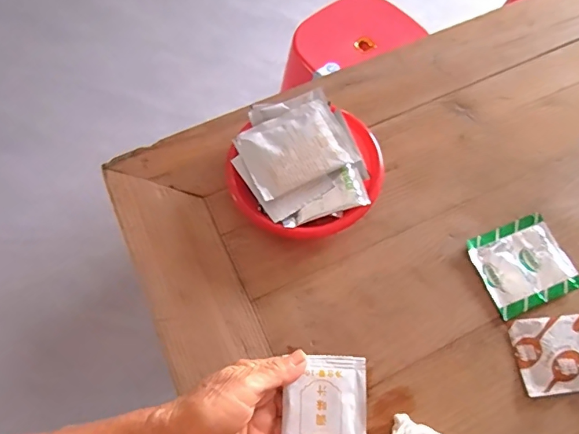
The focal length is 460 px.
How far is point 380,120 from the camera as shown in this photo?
1.580 feet

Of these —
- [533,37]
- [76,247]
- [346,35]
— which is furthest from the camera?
[76,247]

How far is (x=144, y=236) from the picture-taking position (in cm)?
43.3

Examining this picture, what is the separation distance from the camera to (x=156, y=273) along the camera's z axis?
417mm

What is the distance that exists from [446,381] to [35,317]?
123.0cm

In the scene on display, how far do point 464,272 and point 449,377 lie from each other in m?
0.091

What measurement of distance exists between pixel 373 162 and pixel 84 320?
1.095 m

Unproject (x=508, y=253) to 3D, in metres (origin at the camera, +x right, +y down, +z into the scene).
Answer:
(0.194, 0.033, 0.410)

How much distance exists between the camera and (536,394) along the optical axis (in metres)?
0.358

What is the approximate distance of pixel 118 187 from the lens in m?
0.454

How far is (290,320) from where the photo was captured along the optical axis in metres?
0.396

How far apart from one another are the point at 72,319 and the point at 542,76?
123.0 cm

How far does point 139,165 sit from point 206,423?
26.7cm

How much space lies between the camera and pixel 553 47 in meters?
0.517

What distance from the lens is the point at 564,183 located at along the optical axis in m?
0.442

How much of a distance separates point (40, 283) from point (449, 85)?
122.5cm

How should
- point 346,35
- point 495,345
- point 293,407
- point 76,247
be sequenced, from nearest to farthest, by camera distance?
point 293,407
point 495,345
point 346,35
point 76,247

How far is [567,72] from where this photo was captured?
501mm

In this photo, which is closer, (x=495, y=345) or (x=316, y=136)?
(x=495, y=345)

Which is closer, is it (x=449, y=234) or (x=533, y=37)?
(x=449, y=234)

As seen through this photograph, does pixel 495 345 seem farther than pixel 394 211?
No

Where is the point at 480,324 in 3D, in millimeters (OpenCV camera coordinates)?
(161, 91, 388)

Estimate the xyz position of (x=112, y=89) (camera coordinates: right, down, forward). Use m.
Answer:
(-0.690, -0.496, 1.820)
